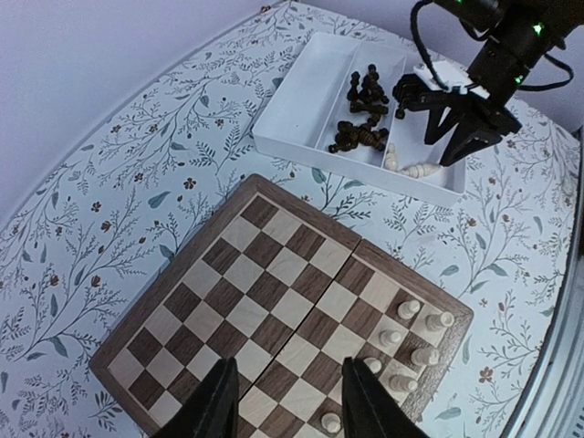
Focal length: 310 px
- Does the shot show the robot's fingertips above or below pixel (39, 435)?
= above
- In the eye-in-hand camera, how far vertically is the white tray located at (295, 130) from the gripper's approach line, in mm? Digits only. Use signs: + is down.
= -14
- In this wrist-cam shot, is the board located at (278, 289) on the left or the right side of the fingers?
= left
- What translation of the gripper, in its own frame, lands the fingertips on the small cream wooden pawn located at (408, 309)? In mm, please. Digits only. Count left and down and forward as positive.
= -104, 97, 130
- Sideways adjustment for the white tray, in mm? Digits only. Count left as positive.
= -6
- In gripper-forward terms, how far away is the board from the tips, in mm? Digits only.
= 167
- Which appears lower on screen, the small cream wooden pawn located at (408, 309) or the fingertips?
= the fingertips
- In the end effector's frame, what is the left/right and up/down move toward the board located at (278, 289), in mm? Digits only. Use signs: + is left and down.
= 11, 100
